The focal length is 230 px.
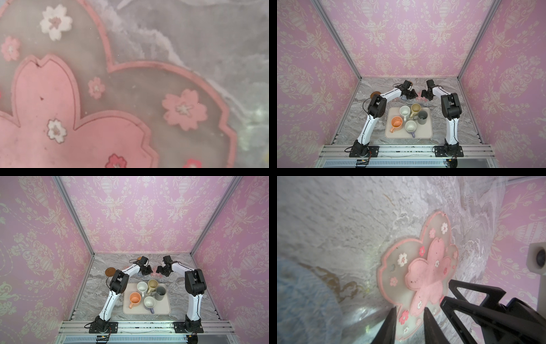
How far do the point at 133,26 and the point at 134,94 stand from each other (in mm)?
25

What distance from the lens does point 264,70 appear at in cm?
8.9

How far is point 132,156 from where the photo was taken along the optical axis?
0.097 meters

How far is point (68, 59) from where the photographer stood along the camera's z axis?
0.100 m

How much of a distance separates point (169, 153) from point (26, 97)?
70 mm

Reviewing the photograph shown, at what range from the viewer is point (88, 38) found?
0.322 ft

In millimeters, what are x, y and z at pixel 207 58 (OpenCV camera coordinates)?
(25, -8, 91)

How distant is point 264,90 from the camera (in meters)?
0.089

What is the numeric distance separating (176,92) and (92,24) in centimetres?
4.3

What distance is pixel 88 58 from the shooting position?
0.099 metres

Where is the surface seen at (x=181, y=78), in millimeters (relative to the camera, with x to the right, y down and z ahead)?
(17, -2, 92)

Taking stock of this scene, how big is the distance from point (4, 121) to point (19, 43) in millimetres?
38

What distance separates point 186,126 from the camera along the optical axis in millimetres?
93

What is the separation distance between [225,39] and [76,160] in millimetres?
76

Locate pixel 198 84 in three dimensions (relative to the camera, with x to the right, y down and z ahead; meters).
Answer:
(0.023, 0.001, 0.092)

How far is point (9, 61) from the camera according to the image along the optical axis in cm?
10.6

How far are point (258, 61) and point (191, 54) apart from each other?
0.022 meters

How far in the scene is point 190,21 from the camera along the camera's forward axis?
0.091m
